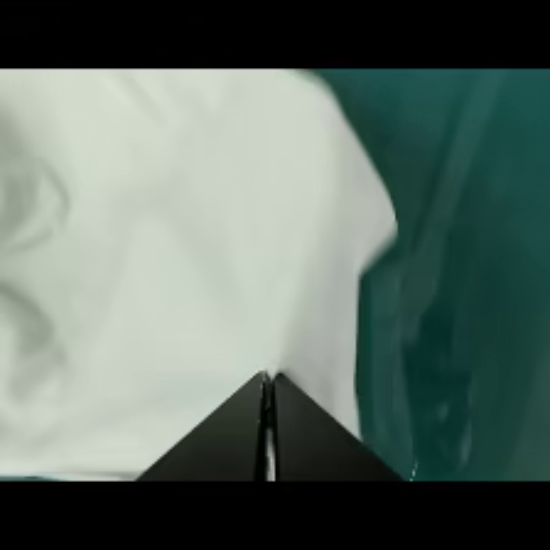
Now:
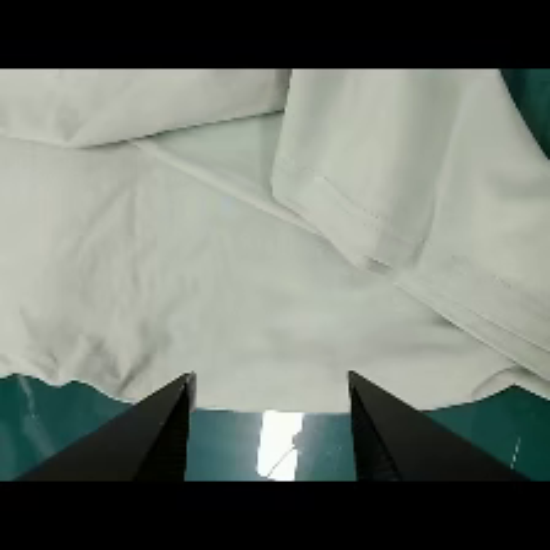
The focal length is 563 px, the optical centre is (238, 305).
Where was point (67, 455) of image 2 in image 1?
on the gripper
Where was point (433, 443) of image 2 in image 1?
on the gripper
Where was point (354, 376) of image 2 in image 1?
on the gripper
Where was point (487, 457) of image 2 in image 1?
on the gripper
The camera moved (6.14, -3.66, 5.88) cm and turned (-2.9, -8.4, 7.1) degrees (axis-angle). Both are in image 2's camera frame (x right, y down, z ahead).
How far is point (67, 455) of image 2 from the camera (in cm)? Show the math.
Same point in image 1: it moves with the camera, so can't triangulate
Depth by eye ≈ 11.5 cm
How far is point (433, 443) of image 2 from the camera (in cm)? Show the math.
Same point in image 1: it moves with the camera, so can't triangulate
Depth by eye ≈ 11.7 cm
